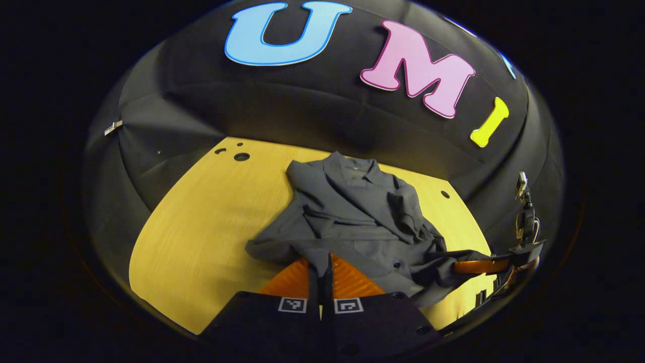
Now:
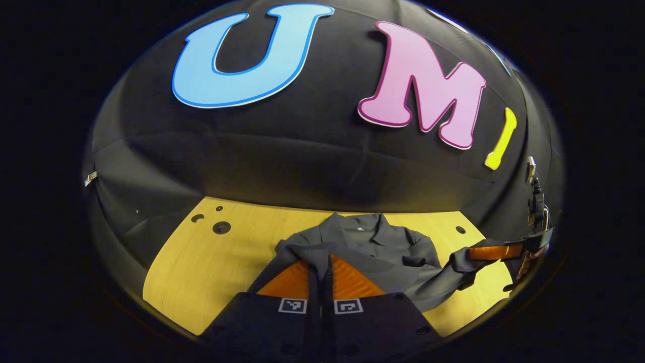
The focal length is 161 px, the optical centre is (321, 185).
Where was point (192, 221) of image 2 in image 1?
[215, 153]
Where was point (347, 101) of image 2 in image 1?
[353, 69]
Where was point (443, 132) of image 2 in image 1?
[426, 100]
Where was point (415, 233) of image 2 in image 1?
[401, 181]
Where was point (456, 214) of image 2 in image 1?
[444, 182]
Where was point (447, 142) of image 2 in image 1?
[431, 108]
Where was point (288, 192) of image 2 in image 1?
[302, 132]
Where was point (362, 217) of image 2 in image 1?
[358, 160]
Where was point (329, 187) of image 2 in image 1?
[334, 131]
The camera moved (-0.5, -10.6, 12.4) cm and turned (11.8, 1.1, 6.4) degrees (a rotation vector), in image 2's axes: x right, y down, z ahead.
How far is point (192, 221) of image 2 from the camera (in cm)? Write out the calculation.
Match in image 1: (215, 153)
Lens distortion: too large to triangulate
Estimated depth: about 35.6 cm
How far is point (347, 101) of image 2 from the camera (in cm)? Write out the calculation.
Match in image 1: (353, 69)
Lens distortion: too large to triangulate
Estimated depth: about 25.5 cm
